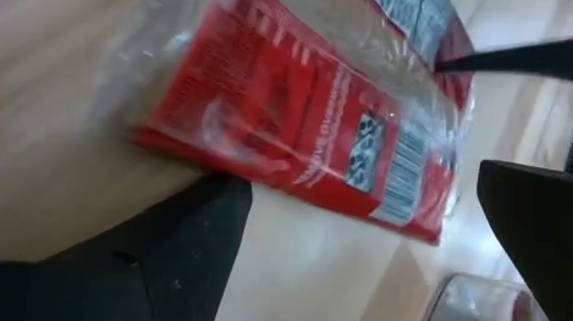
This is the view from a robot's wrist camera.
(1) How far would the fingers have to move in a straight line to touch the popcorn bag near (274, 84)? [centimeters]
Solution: 3.5 cm
